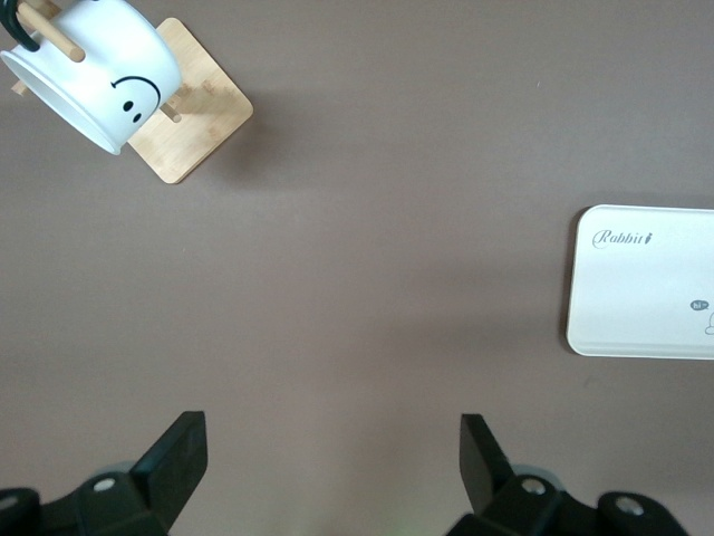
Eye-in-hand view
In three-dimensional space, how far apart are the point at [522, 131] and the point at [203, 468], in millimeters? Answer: roughly 598 mm
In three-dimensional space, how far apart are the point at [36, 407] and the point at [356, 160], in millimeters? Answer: roughly 593 mm
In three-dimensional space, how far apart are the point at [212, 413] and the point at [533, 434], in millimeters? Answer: roughly 488 mm
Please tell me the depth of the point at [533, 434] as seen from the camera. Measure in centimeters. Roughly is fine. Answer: Roughly 66 cm from the viewpoint.
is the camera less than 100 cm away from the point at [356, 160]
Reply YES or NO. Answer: YES
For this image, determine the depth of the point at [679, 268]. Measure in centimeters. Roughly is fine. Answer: The point at [679, 268] sits about 63 cm away.
